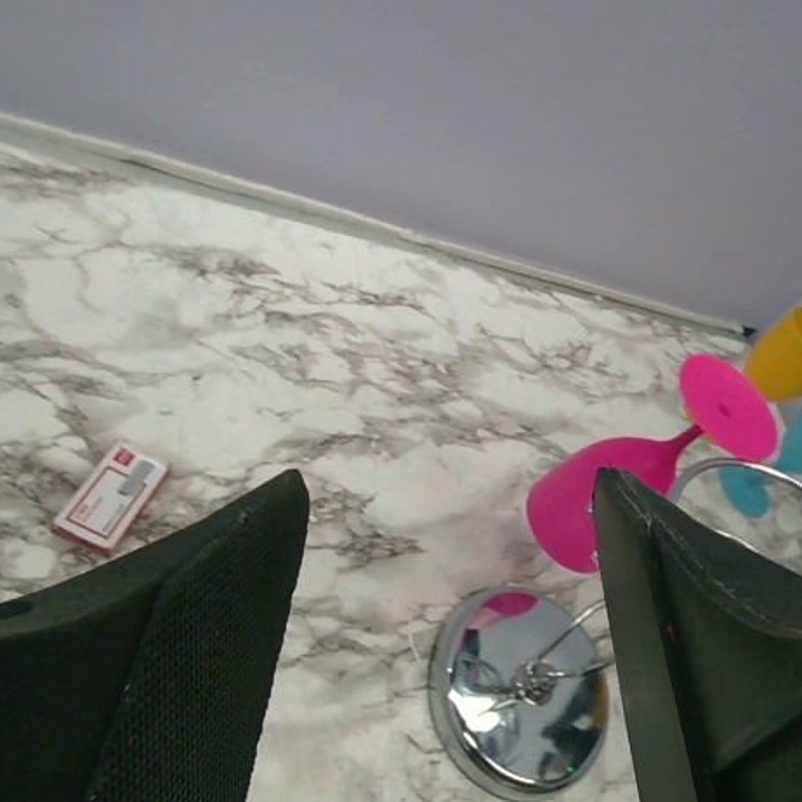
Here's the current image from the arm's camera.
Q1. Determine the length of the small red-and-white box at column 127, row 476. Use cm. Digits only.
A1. 6.6

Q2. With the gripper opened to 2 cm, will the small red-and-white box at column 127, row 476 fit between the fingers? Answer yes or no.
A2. No.

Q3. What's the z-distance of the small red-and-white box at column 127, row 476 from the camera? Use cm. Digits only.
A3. 43.1

